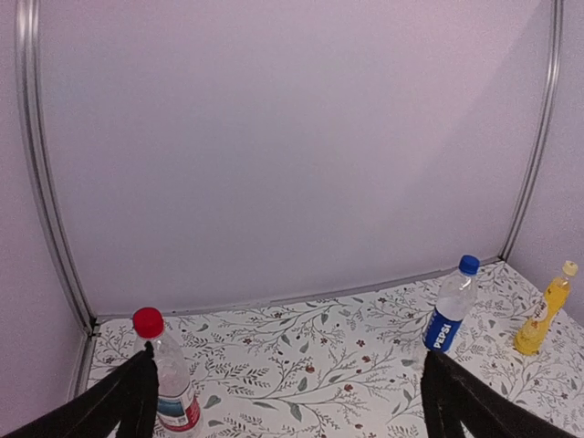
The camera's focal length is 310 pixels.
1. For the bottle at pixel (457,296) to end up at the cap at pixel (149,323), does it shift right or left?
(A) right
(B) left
(B) left
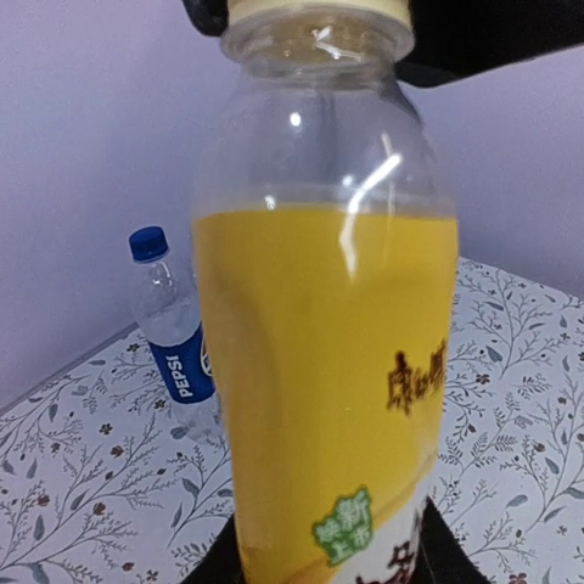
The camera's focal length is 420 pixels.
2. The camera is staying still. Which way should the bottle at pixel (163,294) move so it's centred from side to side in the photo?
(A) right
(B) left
(A) right
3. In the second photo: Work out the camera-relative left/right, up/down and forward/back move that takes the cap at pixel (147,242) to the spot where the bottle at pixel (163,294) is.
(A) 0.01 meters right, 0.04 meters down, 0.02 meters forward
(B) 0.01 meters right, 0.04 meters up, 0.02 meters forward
(A) 0.01 meters right, 0.04 meters down, 0.02 meters forward
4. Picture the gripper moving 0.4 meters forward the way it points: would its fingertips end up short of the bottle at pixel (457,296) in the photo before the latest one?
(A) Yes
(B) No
(B) No
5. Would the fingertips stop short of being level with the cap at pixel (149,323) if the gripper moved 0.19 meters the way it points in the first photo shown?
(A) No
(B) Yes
(A) No
